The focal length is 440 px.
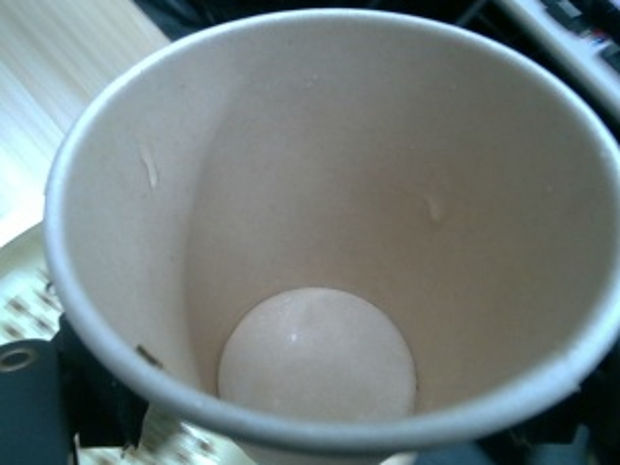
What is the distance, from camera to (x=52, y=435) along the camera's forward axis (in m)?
0.050

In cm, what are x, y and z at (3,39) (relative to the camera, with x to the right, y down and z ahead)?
(-27.1, -17.1, 36.5)

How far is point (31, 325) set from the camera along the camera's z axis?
0.570ft

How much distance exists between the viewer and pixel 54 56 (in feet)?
1.266

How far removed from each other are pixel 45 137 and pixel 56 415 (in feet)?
1.156

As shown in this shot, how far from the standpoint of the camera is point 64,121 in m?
0.356

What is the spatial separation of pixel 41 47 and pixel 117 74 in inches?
2.69

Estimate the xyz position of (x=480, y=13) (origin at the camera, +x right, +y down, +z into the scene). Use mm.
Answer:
(621, -808, 1683)

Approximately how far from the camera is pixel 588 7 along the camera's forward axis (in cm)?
146.0

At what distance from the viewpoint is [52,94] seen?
0.363m

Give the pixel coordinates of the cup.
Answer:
[327, 221]

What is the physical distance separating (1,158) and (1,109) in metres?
0.050

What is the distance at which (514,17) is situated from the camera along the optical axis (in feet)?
4.134

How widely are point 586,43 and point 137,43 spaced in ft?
4.715

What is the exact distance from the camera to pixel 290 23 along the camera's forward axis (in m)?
0.085
